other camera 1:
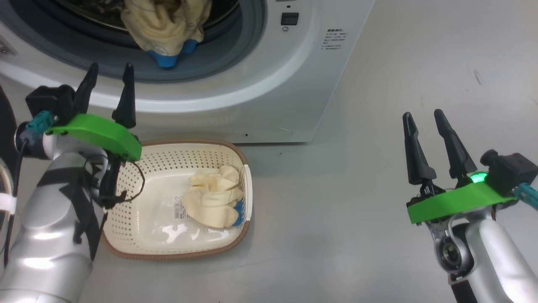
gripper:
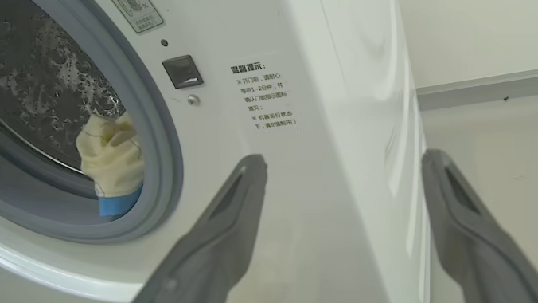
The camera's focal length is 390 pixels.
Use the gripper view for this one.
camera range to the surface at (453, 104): 93 cm
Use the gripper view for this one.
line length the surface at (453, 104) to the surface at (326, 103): 82 cm
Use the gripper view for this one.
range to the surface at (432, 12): 74 cm
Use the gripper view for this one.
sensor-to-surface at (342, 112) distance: 27 cm
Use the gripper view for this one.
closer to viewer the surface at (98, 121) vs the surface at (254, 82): The surface at (254, 82)
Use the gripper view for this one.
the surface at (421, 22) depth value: 76 cm
